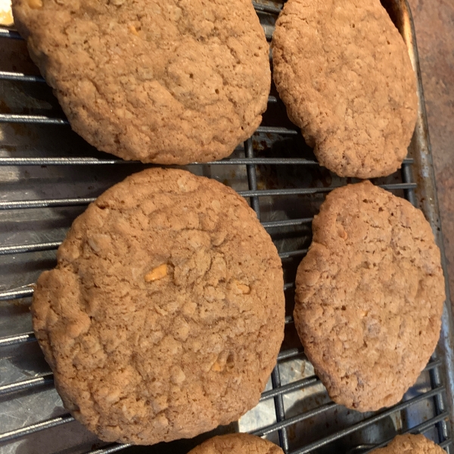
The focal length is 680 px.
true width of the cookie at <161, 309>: 9 centimetres
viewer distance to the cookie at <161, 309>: 21 centimetres
